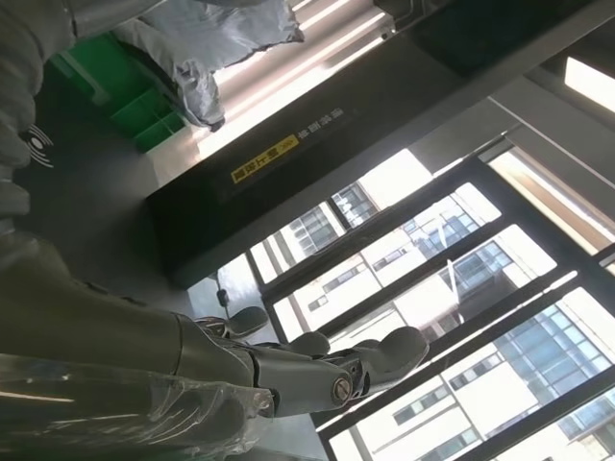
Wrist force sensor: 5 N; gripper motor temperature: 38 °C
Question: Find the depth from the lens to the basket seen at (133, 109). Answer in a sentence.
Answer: I'd say 0.64 m.

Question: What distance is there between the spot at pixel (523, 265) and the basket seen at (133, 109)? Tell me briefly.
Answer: Roughly 2.92 m in a straight line.

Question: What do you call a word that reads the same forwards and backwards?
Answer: A palindrome

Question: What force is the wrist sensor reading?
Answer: The wrist force sensor reads 5 N.

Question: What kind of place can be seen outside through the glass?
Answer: Pale multi-storey buildings with many windows can be seen outside.

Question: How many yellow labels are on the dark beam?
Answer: There is one yellow label on the dark beam.

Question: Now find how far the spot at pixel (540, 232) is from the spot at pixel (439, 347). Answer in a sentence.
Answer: It comes to 1.09 m.

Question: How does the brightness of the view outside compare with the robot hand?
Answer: Much brighter, partly washed out

